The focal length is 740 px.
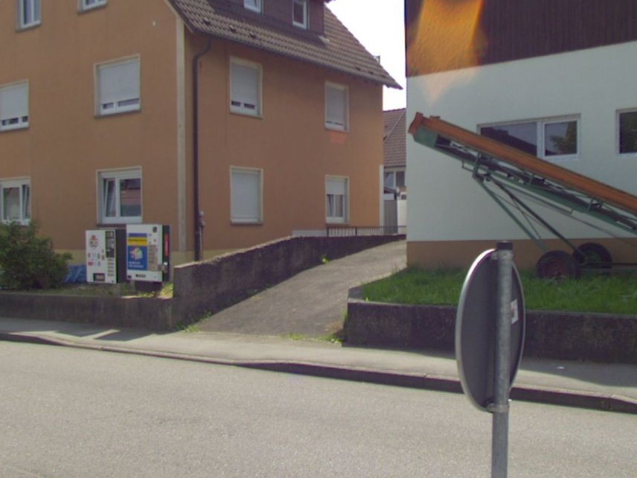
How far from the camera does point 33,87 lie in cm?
2153

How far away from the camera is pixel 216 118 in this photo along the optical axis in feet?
61.3

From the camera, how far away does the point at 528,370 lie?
8.29m

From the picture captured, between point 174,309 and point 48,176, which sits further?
point 48,176

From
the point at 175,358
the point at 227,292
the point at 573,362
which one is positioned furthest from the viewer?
the point at 227,292

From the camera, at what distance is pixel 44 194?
21297mm

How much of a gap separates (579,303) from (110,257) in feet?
28.9

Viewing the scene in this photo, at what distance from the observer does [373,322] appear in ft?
34.3

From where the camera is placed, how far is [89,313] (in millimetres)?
14745

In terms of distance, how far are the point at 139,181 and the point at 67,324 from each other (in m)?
4.86

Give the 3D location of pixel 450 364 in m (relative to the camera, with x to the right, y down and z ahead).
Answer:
(1.56, 1.44, 8.78)

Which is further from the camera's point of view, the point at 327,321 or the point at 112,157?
the point at 112,157

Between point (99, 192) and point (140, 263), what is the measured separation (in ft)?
22.9

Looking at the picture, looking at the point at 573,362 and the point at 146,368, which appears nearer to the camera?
the point at 573,362

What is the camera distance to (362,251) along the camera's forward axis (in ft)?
61.6

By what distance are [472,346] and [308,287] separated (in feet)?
19.3

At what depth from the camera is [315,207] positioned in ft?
72.6

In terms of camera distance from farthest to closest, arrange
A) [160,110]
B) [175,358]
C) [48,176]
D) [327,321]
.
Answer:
[48,176], [160,110], [327,321], [175,358]

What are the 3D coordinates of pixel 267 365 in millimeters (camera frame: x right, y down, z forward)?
(-660, 1592, 9621)

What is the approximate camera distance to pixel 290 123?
69.4 feet

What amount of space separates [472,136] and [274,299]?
4.91m

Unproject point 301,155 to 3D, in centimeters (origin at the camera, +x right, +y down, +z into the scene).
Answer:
(-51, -236, 2158)

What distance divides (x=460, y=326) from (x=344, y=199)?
1414cm
